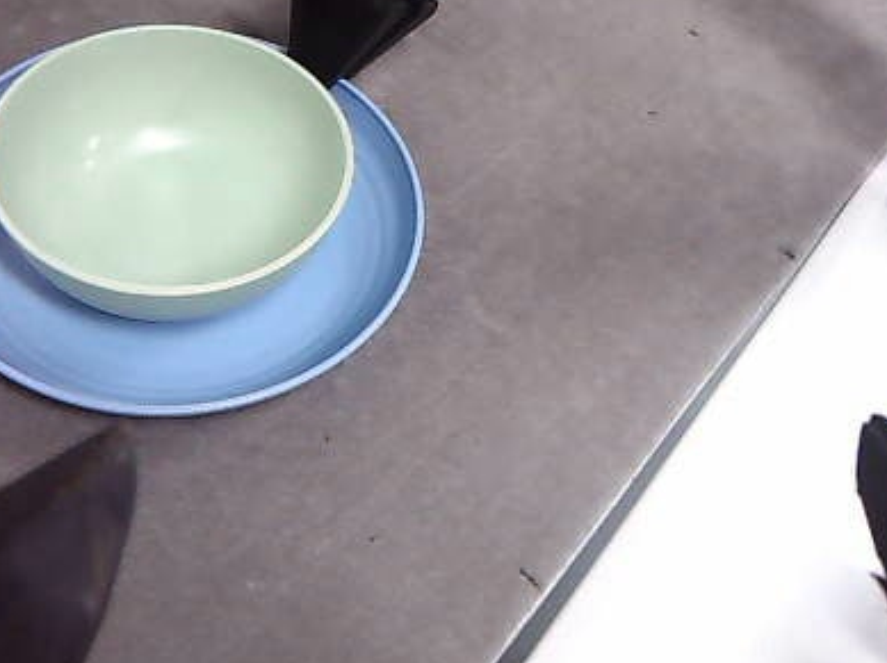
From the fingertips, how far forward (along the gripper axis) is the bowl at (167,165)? 13.1in
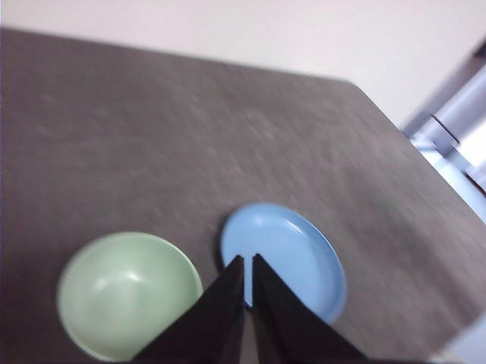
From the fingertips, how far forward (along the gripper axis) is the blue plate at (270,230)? 15.0in
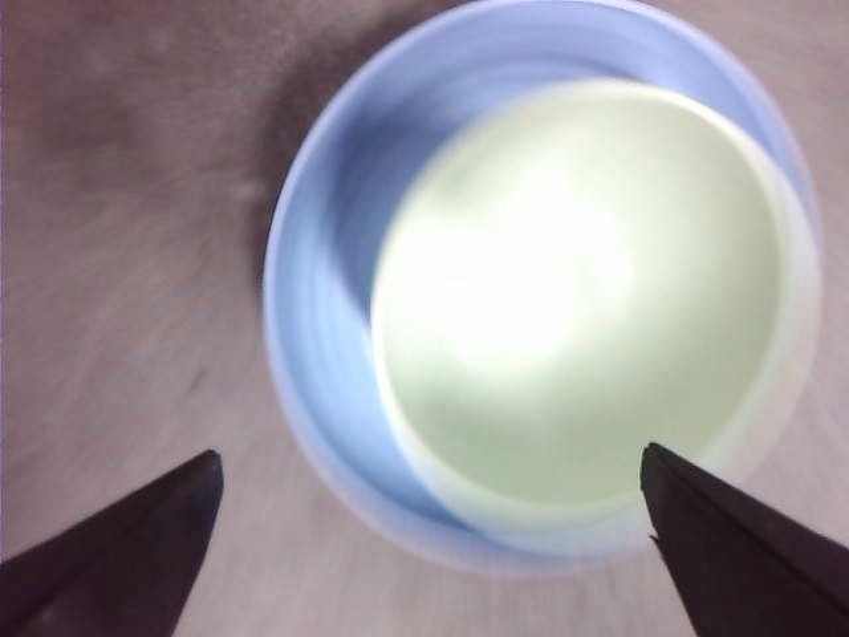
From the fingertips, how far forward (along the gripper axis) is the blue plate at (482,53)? 4.4in
